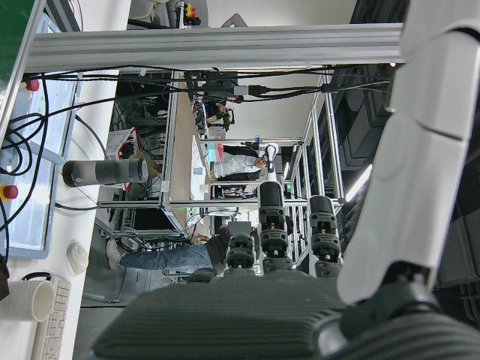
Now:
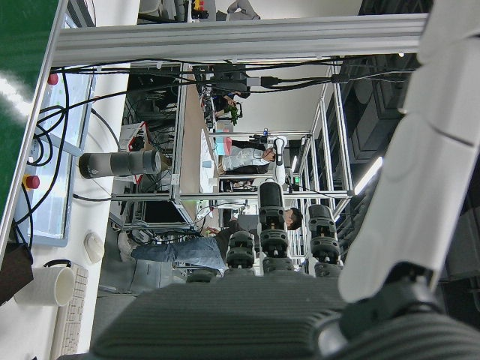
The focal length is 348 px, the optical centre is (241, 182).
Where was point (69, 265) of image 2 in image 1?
[49, 278]
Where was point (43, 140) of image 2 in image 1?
[21, 148]
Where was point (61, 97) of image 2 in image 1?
[42, 104]
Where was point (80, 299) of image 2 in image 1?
[62, 312]
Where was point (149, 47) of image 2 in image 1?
[132, 53]
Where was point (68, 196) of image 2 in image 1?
[50, 206]
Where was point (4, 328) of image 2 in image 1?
out of view
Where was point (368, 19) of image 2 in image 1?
[358, 28]
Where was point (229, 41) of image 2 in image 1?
[216, 48]
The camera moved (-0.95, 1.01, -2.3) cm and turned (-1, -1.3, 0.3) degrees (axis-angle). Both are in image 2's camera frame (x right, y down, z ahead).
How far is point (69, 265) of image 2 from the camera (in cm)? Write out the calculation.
In image 1: (49, 278)
Lens distortion: small
With the camera's turn undone = (49, 278) rotated by (1, 1.3, -0.3) degrees = (61, 271)
Parallax in x = 61 - 69 = -8 px, too small to triangulate
Depth by eye ~ 83.3 cm
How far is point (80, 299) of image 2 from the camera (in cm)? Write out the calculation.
In image 1: (62, 312)
Lens distortion: small
With the camera's turn undone = (62, 312) rotated by (1, 1.3, -0.3) degrees = (74, 305)
Parallax in x = 74 - 80 = -6 px, too small to triangulate
Depth by eye ~ 98.2 cm
